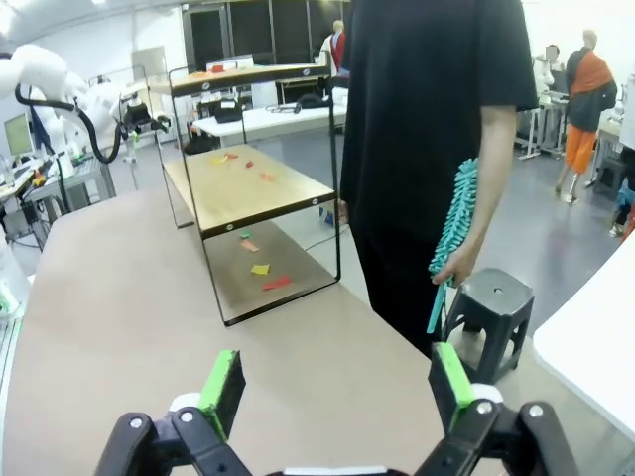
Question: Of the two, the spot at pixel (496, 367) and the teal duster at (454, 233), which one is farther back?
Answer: the spot at pixel (496, 367)

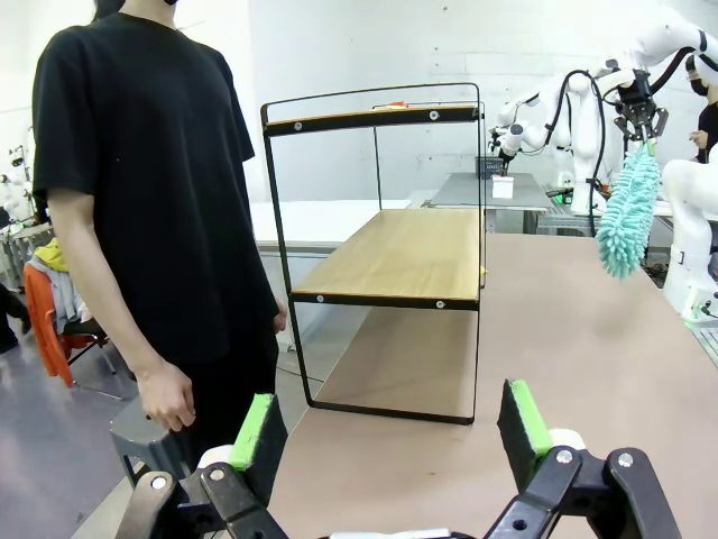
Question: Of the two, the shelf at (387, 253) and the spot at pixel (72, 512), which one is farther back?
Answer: the spot at pixel (72, 512)

